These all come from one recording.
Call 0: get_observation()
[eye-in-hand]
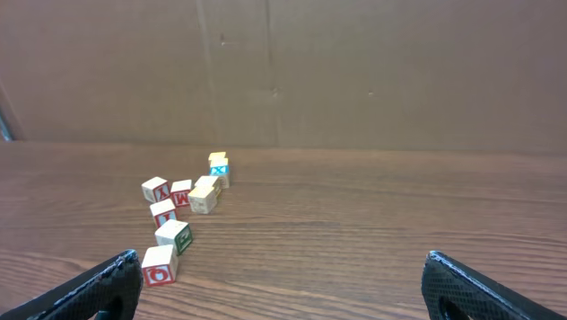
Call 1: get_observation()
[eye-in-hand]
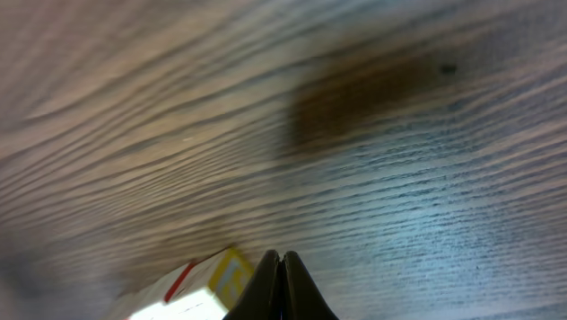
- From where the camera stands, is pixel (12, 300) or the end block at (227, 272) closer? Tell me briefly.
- Closer: the end block at (227, 272)
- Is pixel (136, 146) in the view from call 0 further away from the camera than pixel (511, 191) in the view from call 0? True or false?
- True
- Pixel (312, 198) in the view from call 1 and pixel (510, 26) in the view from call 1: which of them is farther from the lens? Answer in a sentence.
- Pixel (312, 198) in the view from call 1 is the more distant one.
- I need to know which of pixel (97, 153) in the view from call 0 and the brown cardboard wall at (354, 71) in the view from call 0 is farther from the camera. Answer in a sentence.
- I'd go with pixel (97, 153) in the view from call 0.
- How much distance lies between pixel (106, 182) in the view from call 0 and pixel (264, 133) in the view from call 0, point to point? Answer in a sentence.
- That's roughly 32.7 cm.
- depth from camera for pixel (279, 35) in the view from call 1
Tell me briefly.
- About 10.6 cm.
